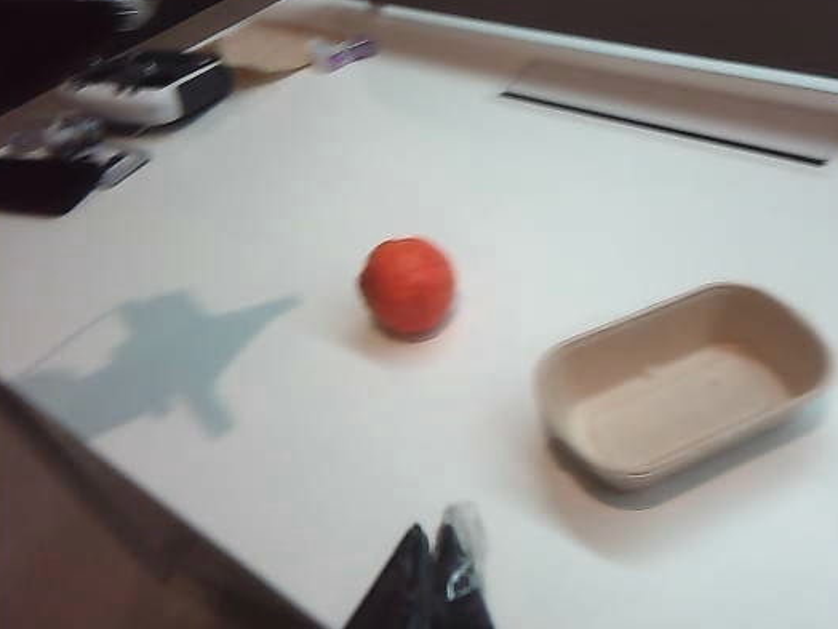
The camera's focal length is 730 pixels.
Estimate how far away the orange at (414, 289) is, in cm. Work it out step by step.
True size ≈ 7.4 cm
Opposite edges: (360, 289), (456, 289)
Size in the image = 456 - 360 = 96 px
Distance from the camera = focal length * true size / size in the image = 730 * 7.4 / 96 = 56.3 cm
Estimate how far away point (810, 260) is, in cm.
59.6
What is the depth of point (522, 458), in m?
0.485
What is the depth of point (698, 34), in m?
0.810
